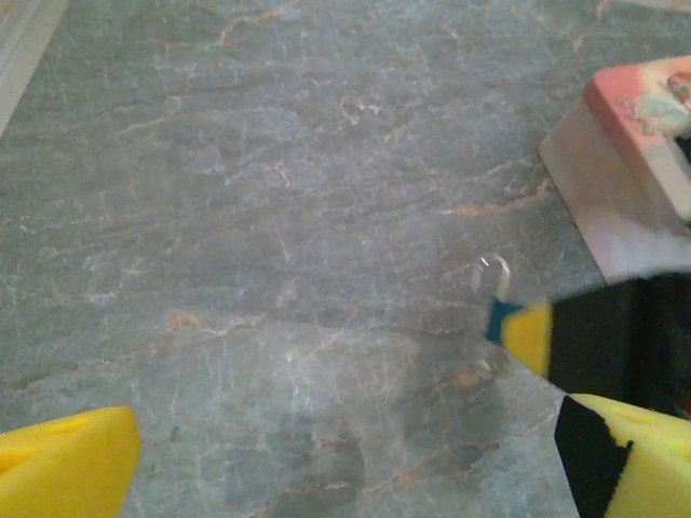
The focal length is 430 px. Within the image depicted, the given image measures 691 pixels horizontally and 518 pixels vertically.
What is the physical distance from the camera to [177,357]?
28.4cm

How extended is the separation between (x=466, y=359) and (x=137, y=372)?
0.741 ft

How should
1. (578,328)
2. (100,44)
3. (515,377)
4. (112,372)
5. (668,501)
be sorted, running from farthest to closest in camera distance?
1. (100,44)
2. (515,377)
3. (112,372)
4. (578,328)
5. (668,501)

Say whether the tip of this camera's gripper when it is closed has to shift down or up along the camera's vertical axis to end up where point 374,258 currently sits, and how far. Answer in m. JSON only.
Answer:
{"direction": "up", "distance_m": 0.036}

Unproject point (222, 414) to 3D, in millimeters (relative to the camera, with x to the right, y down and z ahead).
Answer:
(-76, 100, 273)

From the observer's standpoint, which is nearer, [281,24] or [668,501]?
[668,501]

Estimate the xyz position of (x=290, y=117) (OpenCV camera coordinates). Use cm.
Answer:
(-4.3, -12.5, 37.1)

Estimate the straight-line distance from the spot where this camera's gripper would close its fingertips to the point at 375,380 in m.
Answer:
0.205

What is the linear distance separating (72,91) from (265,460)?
0.337m

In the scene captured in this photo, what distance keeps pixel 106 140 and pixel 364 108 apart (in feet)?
0.721

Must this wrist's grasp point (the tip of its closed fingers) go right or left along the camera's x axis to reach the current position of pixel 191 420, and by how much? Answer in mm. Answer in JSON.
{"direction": "left", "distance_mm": 96}

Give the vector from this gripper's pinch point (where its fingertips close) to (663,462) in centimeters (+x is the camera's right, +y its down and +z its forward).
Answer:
(4.8, -0.4, -3.0)

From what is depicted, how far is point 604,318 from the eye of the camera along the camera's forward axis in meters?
0.169

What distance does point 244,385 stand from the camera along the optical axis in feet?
0.924

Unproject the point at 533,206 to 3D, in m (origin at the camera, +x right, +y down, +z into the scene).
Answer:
(0.166, -0.046, 0.362)

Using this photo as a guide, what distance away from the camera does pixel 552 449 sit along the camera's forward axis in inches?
11.29

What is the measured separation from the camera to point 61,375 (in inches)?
10.70

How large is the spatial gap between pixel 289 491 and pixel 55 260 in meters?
0.227

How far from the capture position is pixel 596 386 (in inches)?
6.61

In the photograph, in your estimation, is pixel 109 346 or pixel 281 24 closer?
pixel 109 346

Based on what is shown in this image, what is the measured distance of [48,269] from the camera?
0.297m

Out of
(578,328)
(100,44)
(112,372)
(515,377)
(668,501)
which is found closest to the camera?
(668,501)

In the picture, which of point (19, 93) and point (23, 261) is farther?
point (19, 93)

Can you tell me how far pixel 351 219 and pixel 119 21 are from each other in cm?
29.4

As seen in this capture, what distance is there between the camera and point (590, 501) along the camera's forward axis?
83mm

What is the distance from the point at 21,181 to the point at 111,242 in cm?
8.9

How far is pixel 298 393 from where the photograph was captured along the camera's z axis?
283 mm
